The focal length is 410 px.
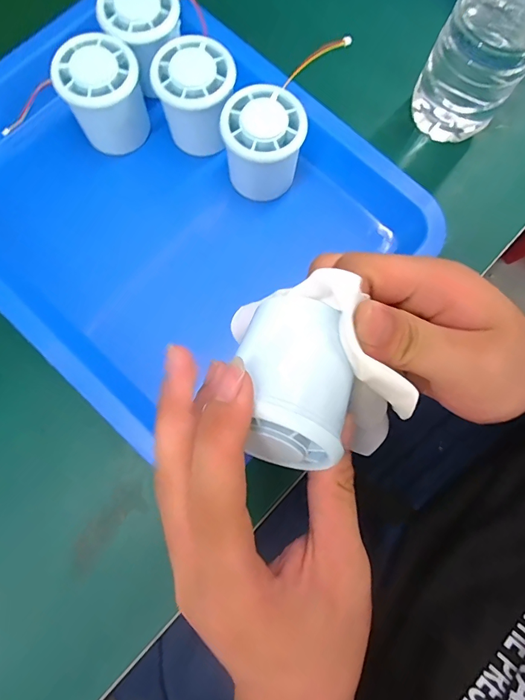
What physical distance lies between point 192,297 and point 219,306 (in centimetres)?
2.4

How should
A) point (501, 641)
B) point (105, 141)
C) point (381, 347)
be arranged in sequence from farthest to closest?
point (105, 141), point (501, 641), point (381, 347)

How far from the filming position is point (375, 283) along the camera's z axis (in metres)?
0.169

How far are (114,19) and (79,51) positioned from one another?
0.036 metres

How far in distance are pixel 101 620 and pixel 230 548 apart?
0.664 feet

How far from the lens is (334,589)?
169 millimetres

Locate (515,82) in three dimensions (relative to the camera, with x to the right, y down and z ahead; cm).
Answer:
(17.4, -18.5, 28.3)

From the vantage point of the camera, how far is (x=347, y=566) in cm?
17.5

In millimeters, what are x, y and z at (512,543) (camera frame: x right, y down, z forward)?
(166, 128, 272)

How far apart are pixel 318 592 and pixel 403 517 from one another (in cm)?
22.3

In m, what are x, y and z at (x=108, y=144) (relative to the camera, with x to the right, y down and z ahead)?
(-0.121, -0.162, 0.323)

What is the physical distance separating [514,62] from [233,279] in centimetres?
24.8

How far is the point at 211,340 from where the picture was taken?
34.9 cm

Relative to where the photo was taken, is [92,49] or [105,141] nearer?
[92,49]

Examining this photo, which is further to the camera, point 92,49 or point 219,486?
point 92,49

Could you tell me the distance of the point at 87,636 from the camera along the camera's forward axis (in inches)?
10.61

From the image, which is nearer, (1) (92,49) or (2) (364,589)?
(2) (364,589)

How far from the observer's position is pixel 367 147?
29.6cm

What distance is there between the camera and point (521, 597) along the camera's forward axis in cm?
25.5

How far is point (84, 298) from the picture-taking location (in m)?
0.311

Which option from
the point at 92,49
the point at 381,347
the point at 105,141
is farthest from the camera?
the point at 105,141

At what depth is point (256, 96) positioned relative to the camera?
273 millimetres

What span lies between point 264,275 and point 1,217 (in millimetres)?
204
